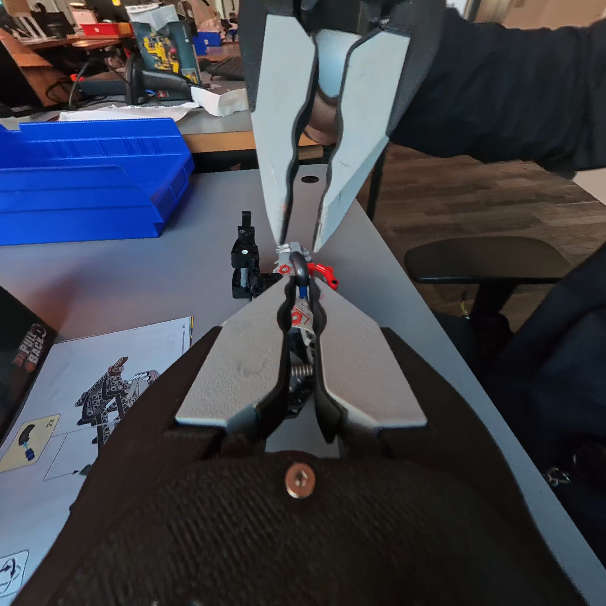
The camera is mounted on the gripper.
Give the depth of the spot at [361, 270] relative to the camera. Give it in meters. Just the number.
0.309
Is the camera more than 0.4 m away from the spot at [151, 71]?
yes
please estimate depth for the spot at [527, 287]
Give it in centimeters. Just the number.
125.5
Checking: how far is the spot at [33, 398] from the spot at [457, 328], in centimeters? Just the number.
46.4
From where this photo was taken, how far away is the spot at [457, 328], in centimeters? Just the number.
35.7
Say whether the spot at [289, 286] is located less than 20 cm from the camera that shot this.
yes
